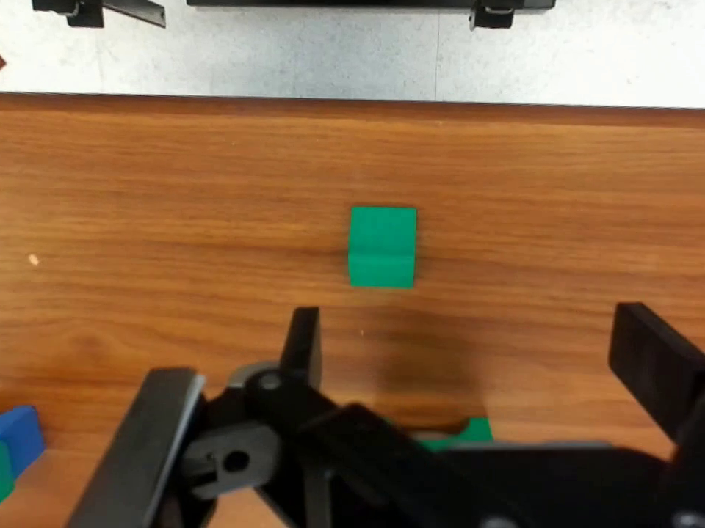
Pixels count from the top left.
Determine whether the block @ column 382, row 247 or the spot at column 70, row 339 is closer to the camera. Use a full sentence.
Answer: Between the spot at column 70, row 339 and the block @ column 382, row 247, the nearer to the camera turns out to be the block @ column 382, row 247.
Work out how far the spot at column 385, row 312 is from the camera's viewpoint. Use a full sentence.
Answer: The spot at column 385, row 312 is at a depth of 25.8 cm.
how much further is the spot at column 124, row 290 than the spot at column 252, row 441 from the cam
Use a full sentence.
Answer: The range offset of the spot at column 124, row 290 beyond the spot at column 252, row 441 is 16.0 cm.
